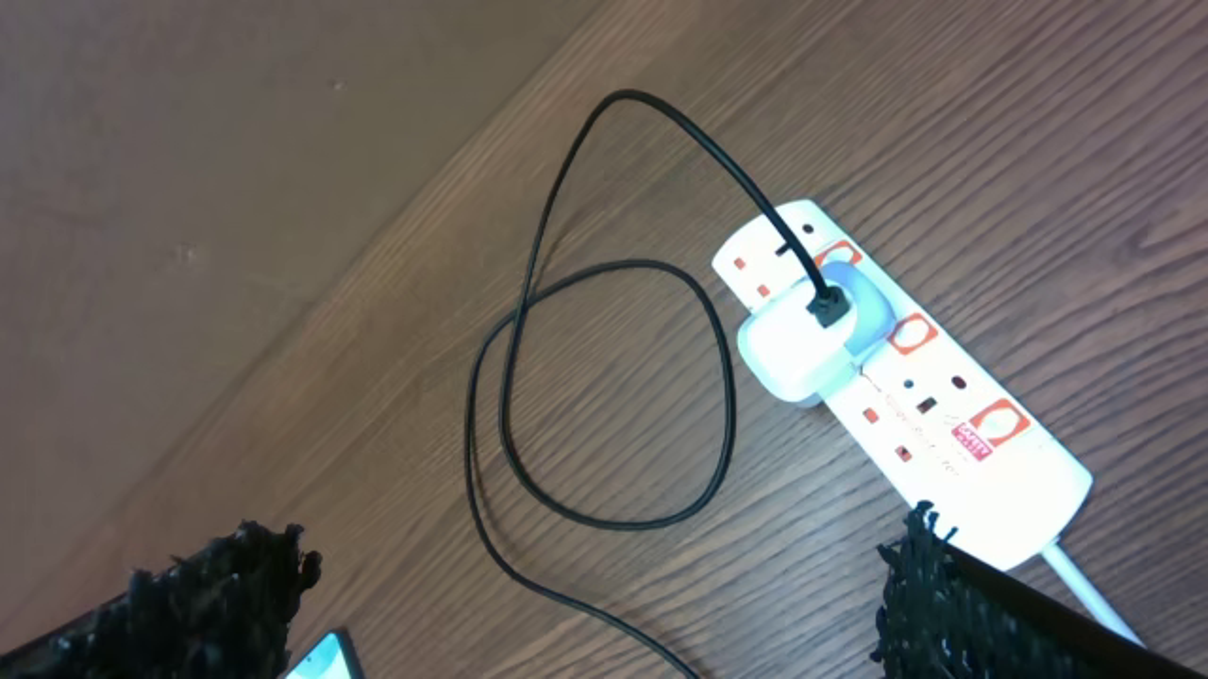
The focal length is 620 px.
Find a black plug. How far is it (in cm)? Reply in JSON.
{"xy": [827, 308], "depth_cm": 26.8}
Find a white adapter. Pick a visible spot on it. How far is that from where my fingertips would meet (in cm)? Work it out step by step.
Where the fingertips would meet: at (597, 561), depth ≈ 9.5 cm
White adapter: at (967, 453), depth ≈ 26.8 cm
Forward = object depth − fingertip depth = 26.8 − 9.5 = 17.3 cm
Right of the fingertips ≈ 16.3 cm
Down from the fingertips ≈ 1.7 cm
Straight-line distance = √(forward² + right² + down²) = √(17.3² + 16.3² + 1.7²) = 23.8 cm
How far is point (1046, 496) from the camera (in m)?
0.249
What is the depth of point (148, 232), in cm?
46.8
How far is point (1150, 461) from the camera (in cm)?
25.5
